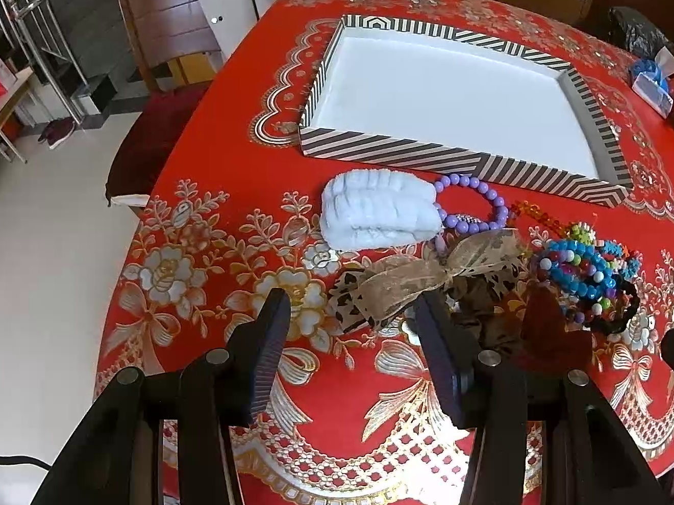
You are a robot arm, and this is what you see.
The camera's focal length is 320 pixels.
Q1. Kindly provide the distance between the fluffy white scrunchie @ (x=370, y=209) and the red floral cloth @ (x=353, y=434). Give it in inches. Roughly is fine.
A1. 6 inches.

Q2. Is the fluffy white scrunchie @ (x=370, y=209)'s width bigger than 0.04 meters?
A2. Yes.

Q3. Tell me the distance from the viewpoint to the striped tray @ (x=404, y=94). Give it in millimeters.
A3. 308 millimeters.

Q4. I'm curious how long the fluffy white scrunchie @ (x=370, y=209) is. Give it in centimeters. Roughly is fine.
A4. 8 centimeters.

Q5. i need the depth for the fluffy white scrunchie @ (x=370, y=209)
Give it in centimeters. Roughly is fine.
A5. 20 centimeters.

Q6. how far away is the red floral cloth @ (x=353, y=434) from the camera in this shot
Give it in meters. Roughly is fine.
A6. 0.17 meters.

